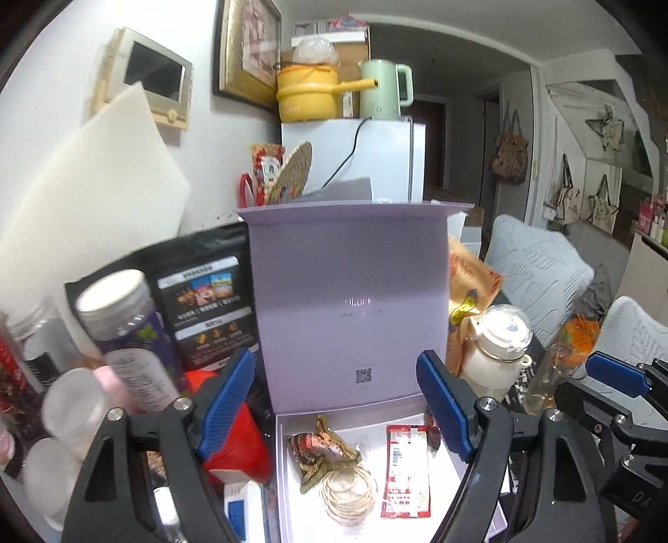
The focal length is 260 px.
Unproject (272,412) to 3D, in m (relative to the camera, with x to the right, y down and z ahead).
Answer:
(-0.078, 0.168, 0.296)

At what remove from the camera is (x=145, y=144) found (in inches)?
10.64

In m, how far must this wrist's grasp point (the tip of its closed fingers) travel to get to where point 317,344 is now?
0.147

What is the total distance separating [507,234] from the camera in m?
0.663

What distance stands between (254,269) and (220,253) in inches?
1.56

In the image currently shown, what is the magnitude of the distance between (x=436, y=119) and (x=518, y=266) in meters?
3.384

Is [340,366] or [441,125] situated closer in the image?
[340,366]

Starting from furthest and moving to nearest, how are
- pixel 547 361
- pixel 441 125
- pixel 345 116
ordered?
pixel 441 125 → pixel 345 116 → pixel 547 361

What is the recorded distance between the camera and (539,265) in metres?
0.526

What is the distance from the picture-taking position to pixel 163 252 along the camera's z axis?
0.678 feet

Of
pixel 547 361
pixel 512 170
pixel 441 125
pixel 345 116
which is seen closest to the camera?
pixel 547 361

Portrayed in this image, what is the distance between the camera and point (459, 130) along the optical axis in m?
2.682

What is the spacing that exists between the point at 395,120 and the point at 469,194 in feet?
8.532

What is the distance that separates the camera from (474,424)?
6.5cm

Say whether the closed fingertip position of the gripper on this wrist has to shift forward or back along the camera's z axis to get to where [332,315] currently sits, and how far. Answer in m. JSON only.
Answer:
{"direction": "forward", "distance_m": 0.140}

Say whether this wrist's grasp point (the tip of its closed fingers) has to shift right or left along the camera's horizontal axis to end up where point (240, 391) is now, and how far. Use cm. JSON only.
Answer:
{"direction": "left", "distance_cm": 3.8}

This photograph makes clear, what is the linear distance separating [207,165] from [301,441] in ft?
1.900

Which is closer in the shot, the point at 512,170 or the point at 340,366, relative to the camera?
the point at 340,366

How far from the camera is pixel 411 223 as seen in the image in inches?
10.53

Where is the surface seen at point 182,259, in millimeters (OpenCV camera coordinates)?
(-147, -23, 219)

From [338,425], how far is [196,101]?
66.6 centimetres

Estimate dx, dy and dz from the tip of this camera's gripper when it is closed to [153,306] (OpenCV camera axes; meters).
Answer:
(-0.128, -0.017, 0.021)

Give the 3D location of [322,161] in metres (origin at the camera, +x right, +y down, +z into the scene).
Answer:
(-0.036, -0.421, 0.818)

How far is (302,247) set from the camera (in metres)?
0.257

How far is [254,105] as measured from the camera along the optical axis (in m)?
0.691

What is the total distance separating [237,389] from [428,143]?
12.869ft

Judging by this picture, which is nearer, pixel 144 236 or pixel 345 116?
pixel 144 236
